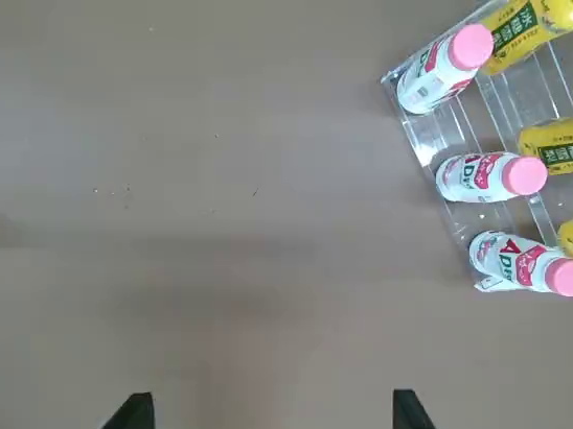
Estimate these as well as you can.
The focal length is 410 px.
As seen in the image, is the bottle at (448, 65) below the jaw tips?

No.

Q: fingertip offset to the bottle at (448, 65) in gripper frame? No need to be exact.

Right 16 cm, up 22 cm, forward 29 cm.

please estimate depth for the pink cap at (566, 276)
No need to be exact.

About 42 cm.

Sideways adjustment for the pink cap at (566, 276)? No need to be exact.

Right 29 cm.

